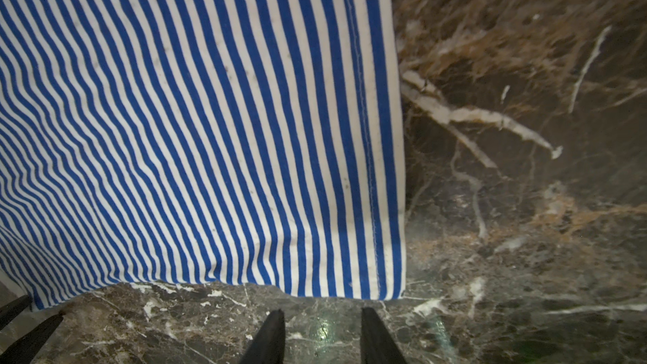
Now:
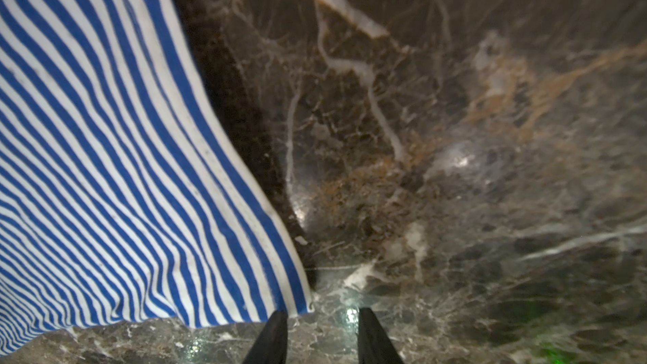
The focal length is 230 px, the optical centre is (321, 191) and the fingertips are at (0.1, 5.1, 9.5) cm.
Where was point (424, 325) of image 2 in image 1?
[464, 349]
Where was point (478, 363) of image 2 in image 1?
out of view
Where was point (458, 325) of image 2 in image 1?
[489, 353]
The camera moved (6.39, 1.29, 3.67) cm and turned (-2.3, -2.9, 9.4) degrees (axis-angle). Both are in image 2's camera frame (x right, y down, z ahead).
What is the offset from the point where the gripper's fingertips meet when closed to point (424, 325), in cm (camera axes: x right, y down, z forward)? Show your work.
Same point in image 1: (464, 349)
Lens distortion: small
With the camera's turn undone = (464, 349) rotated by (2.3, 2.9, -9.4) degrees = (501, 315)
Shift in x = 501 - 424 = 77 px
Pixels from centre = 501 - 321 = 180 px
Depth = (focal length * move right - pixels from centre * move ahead) / shift = (230 * 6.39 - 180 * 3.67) / 77 = (1469.7 - 660.6) / 77 = 809.1 / 77 = 10.5 cm
Right of the camera ≈ 4.7 cm
Down from the camera ≈ 5.8 cm
Offset = (right, down, depth) - fingertips = (4.7, 5.8, 10.5) - (0.1, 5.1, 9.5) = (4.6, 0.7, 1.0) cm
If I closed now, would that point be between the fingertips? maybe
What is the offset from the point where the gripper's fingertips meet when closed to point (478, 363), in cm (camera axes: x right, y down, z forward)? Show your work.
Same point in image 1: out of view, so can't triangulate
Estimated depth ≈ 11.3 cm
Right of the camera ≈ 7.7 cm
Down from the camera ≈ 7.9 cm
Offset = (right, down, depth) - fingertips = (7.7, 7.9, 11.3) - (0.1, 5.1, 9.5) = (7.6, 2.8, 1.8) cm
If I closed now, would that point be between the fingertips? no
